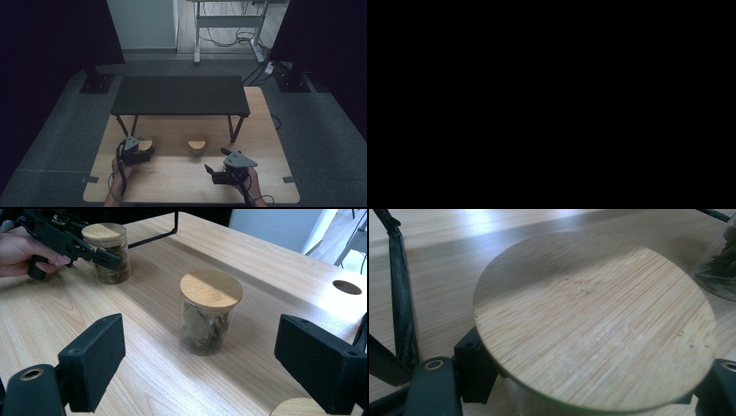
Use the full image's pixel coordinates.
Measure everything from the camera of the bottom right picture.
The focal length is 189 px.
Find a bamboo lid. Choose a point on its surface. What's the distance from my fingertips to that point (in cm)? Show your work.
Where the fingertips would meet: at (568, 325), depth ≈ 11.4 cm
Bamboo lid: at (594, 321), depth ≈ 4.4 cm
Forward = object depth − fingertip depth = 4.4 − 11.4 = -7.0 cm
Right of the fingertips ≈ 0.0 cm
Down from the fingertips ≈ -0.5 cm
Straight-line distance = √(forward² + right² + down²) = √((-7.0)² + 0.0² + (-0.5)²) = 7.0 cm
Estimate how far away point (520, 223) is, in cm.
25.5
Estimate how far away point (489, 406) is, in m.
0.11
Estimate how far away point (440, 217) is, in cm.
25.3
